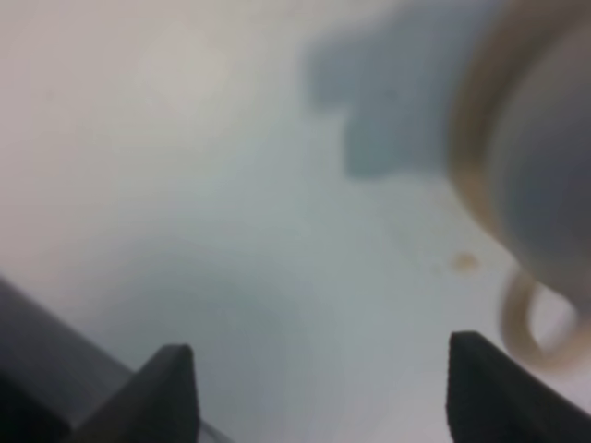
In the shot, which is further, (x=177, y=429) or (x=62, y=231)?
(x=62, y=231)

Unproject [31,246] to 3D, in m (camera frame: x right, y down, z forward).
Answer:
(-0.105, 0.010, 0.224)

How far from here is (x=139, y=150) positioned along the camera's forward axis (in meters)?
0.203

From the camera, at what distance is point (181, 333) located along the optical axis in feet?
0.782

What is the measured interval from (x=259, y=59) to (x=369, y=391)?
0.147 m

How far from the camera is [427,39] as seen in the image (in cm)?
17.7

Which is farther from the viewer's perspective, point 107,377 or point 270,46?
point 107,377

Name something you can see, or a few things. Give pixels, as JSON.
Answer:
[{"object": "teapot", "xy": [544, 175]}]

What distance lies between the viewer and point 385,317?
0.227 metres

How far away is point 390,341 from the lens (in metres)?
0.232

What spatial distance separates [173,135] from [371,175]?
0.072 m

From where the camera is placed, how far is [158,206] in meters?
0.212

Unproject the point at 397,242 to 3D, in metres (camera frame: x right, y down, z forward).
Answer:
(0.037, 0.007, 0.210)

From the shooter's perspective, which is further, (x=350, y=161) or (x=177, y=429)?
(x=350, y=161)

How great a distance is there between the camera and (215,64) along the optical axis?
0.187 metres

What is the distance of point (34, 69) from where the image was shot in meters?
0.194

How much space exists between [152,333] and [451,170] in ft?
0.455

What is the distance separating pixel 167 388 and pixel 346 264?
0.125 metres
